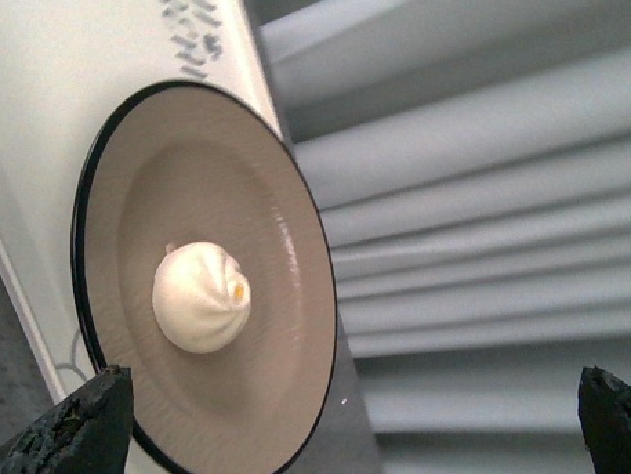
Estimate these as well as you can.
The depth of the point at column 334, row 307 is 0.389 meters.
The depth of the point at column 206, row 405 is 0.278 meters.
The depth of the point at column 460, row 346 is 0.485 meters.
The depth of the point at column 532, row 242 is 0.416 meters.
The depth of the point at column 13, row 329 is 0.234 meters.
